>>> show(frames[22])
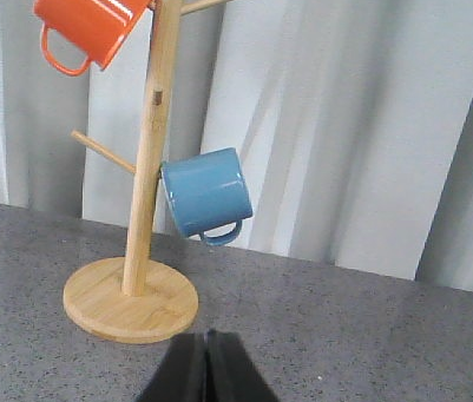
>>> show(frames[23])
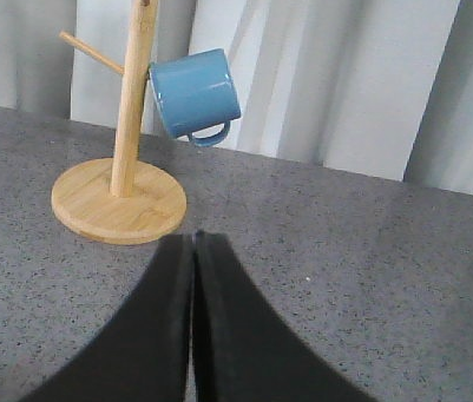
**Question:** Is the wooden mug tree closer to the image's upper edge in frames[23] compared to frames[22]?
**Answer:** yes

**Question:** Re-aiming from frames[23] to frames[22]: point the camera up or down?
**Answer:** up

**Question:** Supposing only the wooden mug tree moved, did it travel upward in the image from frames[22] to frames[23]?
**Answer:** yes

